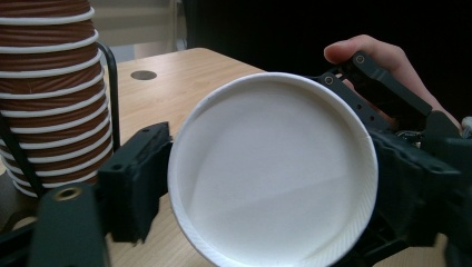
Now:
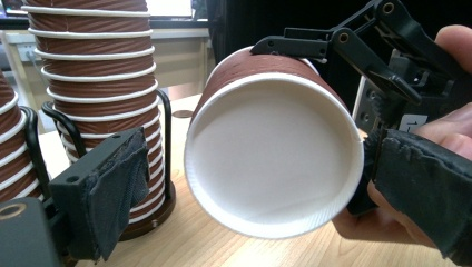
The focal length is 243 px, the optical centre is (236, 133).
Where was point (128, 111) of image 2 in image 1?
[57, 67]
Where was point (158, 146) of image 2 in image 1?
[103, 110]
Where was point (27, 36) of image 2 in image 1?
out of view
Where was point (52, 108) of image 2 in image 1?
out of view
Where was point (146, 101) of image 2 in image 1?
[82, 56]
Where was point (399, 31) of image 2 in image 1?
moved
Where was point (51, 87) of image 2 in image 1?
out of view
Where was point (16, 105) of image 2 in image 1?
out of view
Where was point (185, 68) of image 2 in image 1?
[151, 24]
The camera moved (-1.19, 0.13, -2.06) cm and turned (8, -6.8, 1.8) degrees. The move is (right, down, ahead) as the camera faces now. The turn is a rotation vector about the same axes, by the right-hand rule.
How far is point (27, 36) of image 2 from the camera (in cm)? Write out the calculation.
In image 1: out of view, so can't triangulate
Estimated depth ≈ 117.7 cm
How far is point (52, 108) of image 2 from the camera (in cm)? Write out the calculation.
In image 1: out of view, so can't triangulate
Estimated depth ≈ 19.5 cm
